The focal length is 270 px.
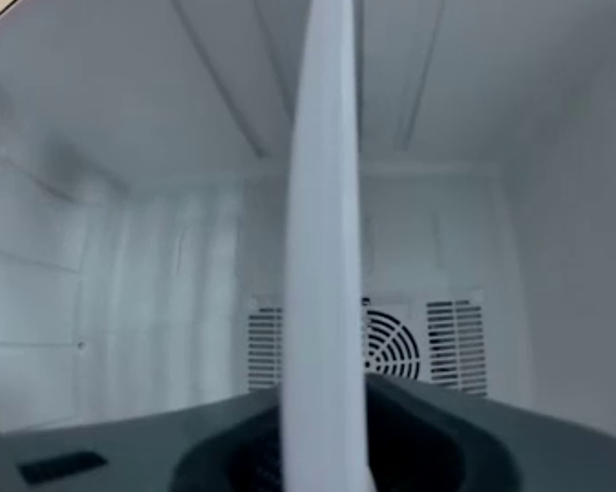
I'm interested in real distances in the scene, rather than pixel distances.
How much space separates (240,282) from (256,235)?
0.144 feet

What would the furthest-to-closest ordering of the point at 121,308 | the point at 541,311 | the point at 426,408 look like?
the point at 121,308 > the point at 541,311 > the point at 426,408

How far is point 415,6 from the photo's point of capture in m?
0.098

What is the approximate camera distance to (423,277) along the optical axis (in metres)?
0.212

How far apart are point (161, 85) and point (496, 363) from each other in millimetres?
319

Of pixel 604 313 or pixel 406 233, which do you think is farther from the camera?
pixel 406 233

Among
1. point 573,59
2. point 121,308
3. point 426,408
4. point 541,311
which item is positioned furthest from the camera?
point 121,308

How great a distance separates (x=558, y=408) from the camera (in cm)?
12.6

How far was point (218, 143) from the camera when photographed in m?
0.219

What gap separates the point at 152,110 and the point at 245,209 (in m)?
0.113

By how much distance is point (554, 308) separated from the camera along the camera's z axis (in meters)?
0.142

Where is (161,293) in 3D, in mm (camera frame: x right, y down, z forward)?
(-137, 44, 250)

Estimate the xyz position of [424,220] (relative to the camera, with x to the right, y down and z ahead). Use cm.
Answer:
(10.0, -2.2, 22.2)

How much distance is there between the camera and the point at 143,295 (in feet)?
0.826

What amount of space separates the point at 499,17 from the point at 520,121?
0.094m

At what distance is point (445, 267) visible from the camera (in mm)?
210

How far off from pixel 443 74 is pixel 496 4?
52mm

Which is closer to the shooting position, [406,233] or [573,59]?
[573,59]

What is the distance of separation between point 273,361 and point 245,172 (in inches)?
6.69

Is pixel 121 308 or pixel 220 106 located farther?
pixel 121 308

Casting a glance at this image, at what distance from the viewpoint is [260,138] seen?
0.215 meters

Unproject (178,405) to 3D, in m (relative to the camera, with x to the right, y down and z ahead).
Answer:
(-0.119, 0.140, 0.224)

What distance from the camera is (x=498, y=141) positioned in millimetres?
184
